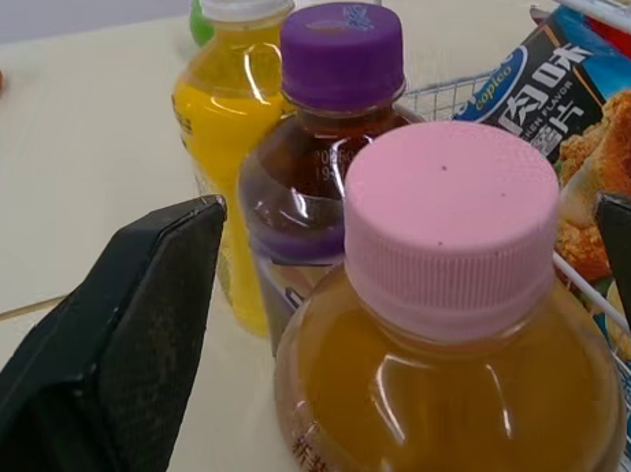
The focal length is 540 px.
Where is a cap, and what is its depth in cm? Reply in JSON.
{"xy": [453, 200], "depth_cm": 6.9}
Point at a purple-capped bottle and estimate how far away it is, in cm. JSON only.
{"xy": [344, 84], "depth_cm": 12.2}
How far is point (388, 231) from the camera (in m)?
0.066
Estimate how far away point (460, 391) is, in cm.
7.7
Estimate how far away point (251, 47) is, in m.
0.177
